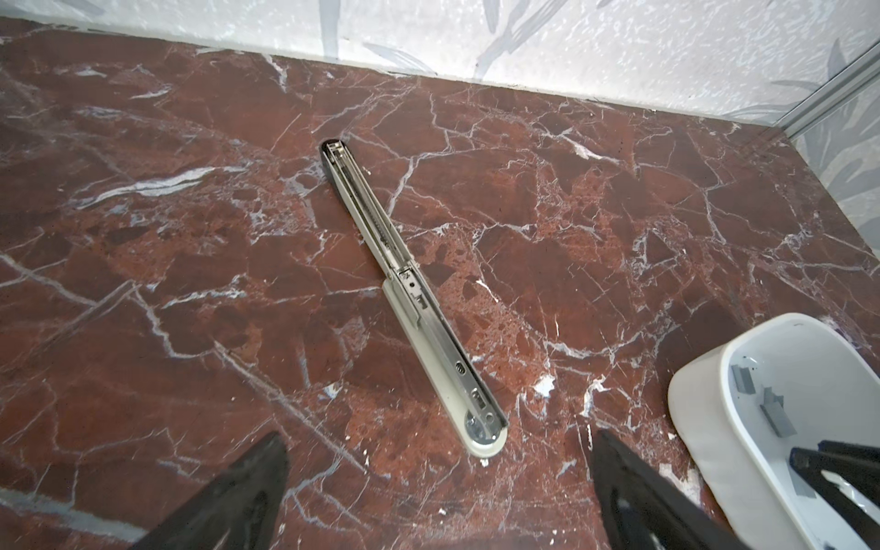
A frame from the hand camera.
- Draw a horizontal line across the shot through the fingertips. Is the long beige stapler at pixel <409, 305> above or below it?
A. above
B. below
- A
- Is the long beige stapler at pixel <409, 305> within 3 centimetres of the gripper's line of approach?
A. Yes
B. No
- B
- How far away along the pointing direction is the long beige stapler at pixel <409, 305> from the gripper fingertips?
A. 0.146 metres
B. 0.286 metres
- A
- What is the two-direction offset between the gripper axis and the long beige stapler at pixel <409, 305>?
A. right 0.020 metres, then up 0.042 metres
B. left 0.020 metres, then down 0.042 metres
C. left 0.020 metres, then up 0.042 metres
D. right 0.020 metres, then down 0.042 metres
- B
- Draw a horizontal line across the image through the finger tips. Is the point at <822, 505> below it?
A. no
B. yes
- B
